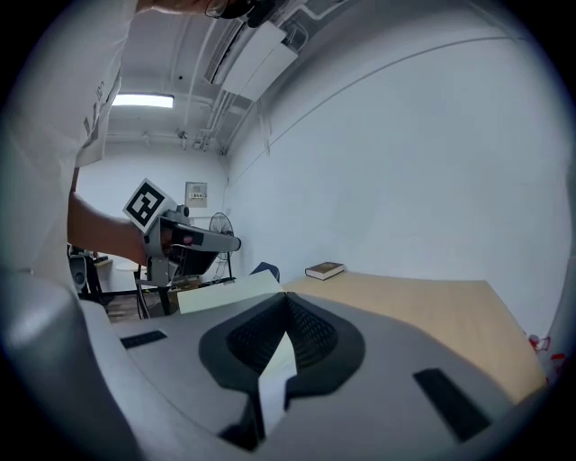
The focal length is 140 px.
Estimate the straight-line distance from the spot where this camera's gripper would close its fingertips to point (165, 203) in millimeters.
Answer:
197

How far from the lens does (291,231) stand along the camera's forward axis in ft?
4.26

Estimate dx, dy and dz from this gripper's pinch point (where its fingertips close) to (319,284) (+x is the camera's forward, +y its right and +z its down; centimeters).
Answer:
(59.7, 17.2, 26.1)

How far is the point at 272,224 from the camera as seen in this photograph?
5.039 feet

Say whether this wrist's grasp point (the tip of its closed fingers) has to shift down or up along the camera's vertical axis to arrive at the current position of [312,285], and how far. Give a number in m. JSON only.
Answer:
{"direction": "down", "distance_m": 0.262}

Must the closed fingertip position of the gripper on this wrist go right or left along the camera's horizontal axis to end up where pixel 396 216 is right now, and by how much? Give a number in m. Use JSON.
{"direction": "right", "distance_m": 0.588}

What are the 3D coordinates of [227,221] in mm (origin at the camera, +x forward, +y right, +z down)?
(2028, -968, -92)

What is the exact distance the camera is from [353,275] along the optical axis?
75.8 centimetres

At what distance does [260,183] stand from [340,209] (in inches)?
46.65

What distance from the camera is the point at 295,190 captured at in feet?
4.02

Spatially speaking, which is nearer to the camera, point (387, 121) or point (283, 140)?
point (387, 121)

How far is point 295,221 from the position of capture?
124.2cm

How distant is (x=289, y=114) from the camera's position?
4.076 feet

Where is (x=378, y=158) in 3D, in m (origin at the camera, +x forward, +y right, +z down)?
(0.664, 0.526, -0.405)

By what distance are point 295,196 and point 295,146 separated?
1.636ft

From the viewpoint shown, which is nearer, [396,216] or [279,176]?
[396,216]

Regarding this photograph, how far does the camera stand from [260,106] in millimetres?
1533

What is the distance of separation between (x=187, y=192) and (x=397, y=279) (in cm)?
336.9

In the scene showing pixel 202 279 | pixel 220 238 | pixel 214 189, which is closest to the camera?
pixel 220 238

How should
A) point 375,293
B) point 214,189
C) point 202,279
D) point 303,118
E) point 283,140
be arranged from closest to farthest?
point 375,293 → point 303,118 → point 283,140 → point 202,279 → point 214,189

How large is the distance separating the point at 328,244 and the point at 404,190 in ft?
1.97

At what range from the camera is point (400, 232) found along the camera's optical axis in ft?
2.00

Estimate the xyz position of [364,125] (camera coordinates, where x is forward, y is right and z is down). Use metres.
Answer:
(0.691, 0.493, -0.663)

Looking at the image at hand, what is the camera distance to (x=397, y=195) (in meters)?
0.61

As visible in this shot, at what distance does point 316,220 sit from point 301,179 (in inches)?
15.65

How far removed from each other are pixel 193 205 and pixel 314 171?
2.60 metres

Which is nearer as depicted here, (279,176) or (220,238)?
(220,238)
